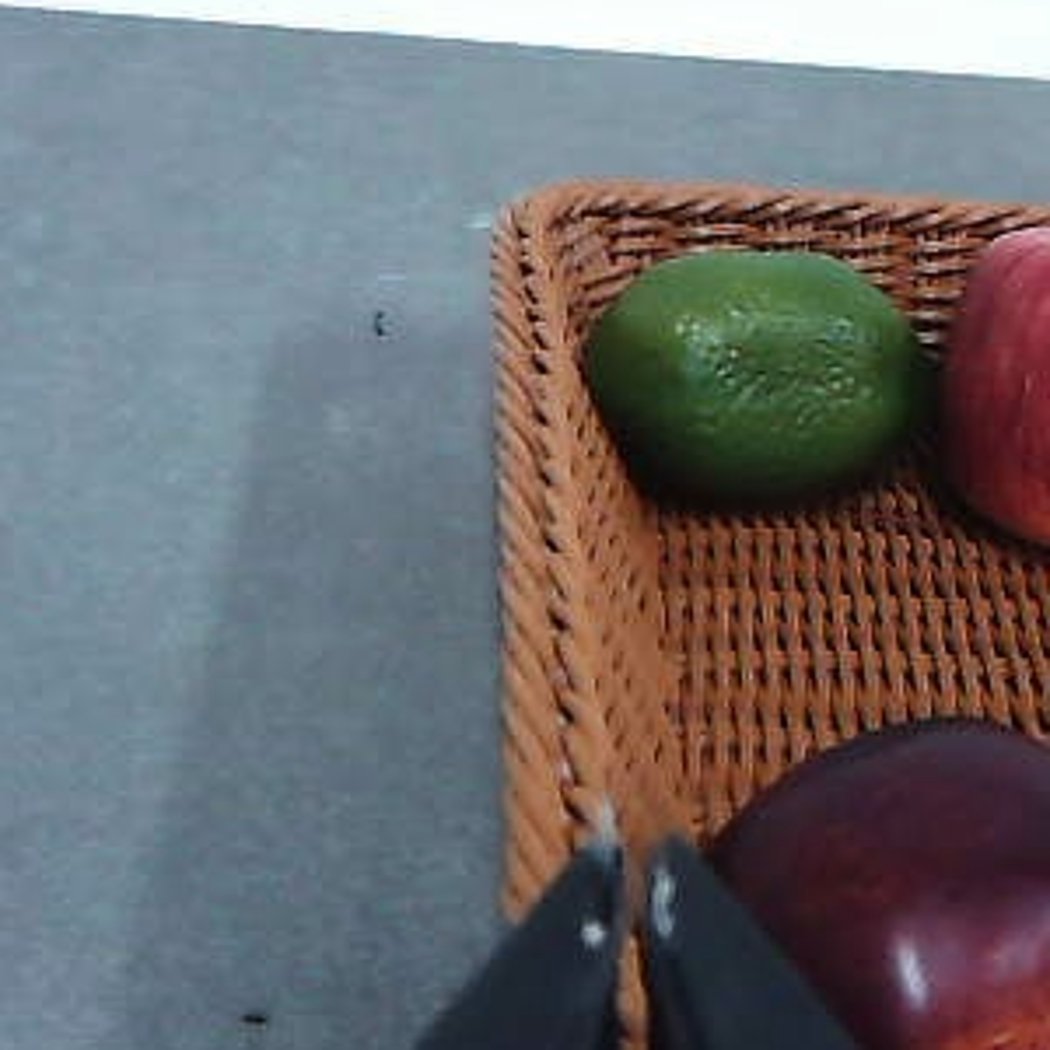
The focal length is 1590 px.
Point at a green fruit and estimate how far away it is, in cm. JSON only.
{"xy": [754, 372], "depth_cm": 34.6}
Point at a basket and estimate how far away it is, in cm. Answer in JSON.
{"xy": [684, 649], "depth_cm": 32.9}
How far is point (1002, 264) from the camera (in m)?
0.351
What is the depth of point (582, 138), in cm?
60.5
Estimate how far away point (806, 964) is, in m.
0.196
